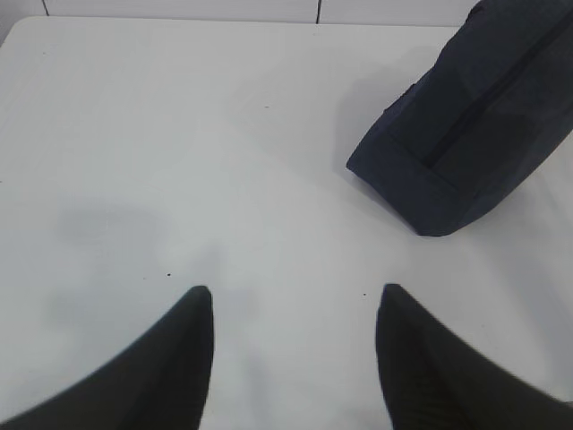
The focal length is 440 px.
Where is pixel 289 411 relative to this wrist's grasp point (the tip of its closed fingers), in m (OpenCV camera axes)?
(0.000, 0.127, 0.213)

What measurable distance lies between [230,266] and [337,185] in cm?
15.2

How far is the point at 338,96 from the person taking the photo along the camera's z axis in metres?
0.574

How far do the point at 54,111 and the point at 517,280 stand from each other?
51.7 centimetres

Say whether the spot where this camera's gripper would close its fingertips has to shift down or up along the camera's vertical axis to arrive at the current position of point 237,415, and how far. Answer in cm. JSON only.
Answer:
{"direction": "down", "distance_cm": 12.7}

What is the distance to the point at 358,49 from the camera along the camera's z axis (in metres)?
0.646

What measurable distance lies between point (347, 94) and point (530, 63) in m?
0.279

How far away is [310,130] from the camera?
528 mm

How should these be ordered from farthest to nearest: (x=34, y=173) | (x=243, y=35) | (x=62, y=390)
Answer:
(x=243, y=35), (x=34, y=173), (x=62, y=390)

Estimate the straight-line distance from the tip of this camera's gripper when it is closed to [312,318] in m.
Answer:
0.270

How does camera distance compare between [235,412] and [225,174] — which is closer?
[235,412]

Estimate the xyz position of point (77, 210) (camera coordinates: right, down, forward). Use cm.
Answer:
(-19.8, 0.9, 42.1)

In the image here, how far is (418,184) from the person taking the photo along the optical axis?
0.399m

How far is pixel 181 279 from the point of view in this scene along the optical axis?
0.389 metres

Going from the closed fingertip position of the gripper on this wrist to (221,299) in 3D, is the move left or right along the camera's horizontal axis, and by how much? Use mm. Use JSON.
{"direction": "left", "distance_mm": 58}

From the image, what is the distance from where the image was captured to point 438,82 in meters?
0.348

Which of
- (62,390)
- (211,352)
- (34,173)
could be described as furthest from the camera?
(34,173)

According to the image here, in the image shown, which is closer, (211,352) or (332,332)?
(211,352)

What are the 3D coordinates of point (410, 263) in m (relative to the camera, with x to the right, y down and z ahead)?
(0.120, 0.061, 0.426)

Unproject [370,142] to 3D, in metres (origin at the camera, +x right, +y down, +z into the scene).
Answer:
(0.080, -0.055, 0.419)

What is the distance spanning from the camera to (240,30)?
64.2cm

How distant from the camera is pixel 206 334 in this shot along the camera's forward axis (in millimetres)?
110

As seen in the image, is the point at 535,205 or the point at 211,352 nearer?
the point at 211,352

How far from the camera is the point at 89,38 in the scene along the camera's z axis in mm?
586

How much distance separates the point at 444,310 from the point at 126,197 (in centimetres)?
31.9

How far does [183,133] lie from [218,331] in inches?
9.29

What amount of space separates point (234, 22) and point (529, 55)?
17.52 inches
